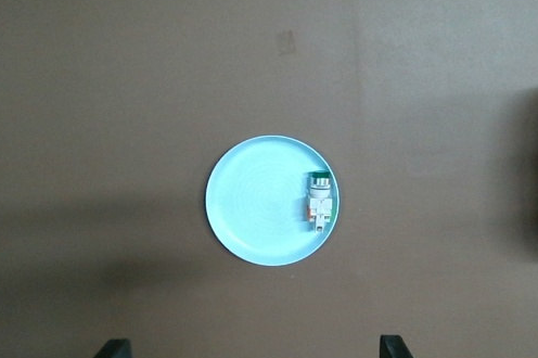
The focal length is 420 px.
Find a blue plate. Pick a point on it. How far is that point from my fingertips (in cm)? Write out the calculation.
Where the fingertips would meet: at (258, 347), depth ≈ 16.4 cm
Blue plate: at (257, 182), depth ≈ 59.1 cm
Forward = object depth − fingertip depth = 59.1 − 16.4 = 42.7 cm
Right of the fingertips ≈ -2.7 cm
Down from the fingertips ≈ -7.0 cm
Total distance = √(forward² + right² + down²) = √(42.7² + (-2.7)² + (-7.0)²) = 43.4 cm
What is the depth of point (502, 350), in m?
0.643
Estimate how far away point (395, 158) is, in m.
0.590
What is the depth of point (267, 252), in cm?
60.6
